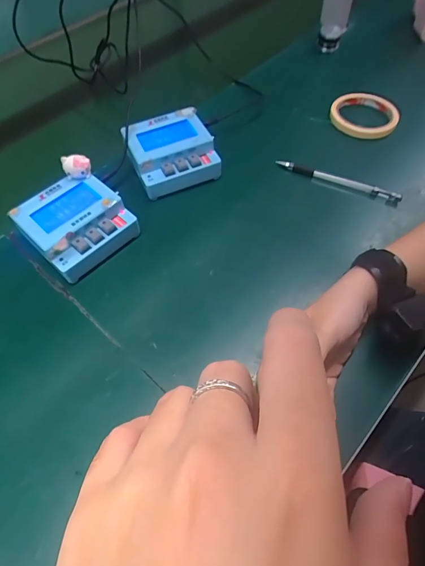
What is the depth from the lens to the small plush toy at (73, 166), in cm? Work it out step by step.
Edges: (61, 166), (91, 166)
True size across the line of sight ≈ 3.3 cm
Size in pixels = 91 - 61 = 30 px
Focal length ≈ 360 px
Distance = focal length * true size / size in pixels = 360 * 3.3 / 30 = 39.6 cm
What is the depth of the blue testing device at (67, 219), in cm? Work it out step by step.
Edges: (38, 252), (117, 193)
True size across the line of sight ≈ 11.2 cm
Size in pixels = sqrt((117 - 38)^2 + (252 - 193)^2) = 99 px
Distance = focal length * true size / size in pixels = 360 * 11.2 / 99 = 40.7 cm
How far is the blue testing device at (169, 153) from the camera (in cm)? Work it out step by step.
Edges: (133, 165), (214, 138)
True size across the line of sight ≈ 11.0 cm
Size in pixels = sqrt((214 - 133)^2 + (165 - 138)^2) = 85 px
Distance = focal length * true size / size in pixels = 360 * 11.0 / 85 = 46.6 cm
